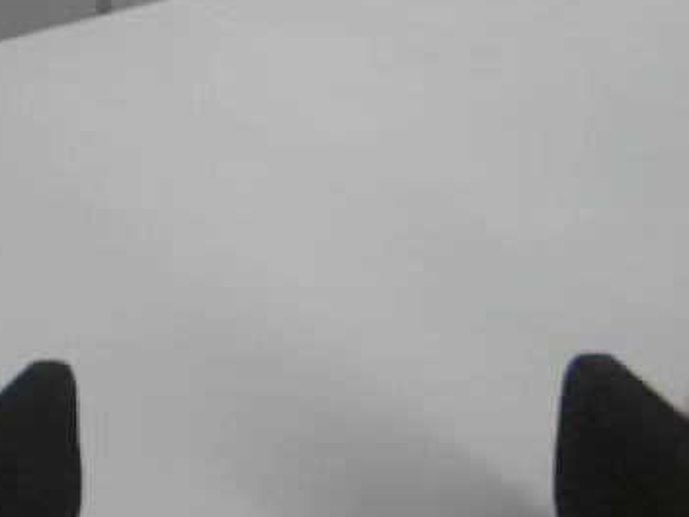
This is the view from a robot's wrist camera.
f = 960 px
1. does pixel [459, 174] exceed 1 m in distance from the camera
Nope.
2. does pixel [582, 297] exceed 0.2 m in distance from the camera
Yep.
3. does pixel [303, 451] exceed 0.16 m in distance from the camera
Yep.
4. does pixel [344, 270] exceed 0.2 m in distance from the camera
Yep.
5. does pixel [82, 281] exceed 0.2 m in distance from the camera
Yep.
6. does pixel [241, 250] exceed 0.27 m in distance from the camera
Yep.
7. Please report the distance between the lens and pixel [473, 496].
0.290 m.
8. How far is pixel [303, 451] located from pixel [82, 281]?
0.106 m.
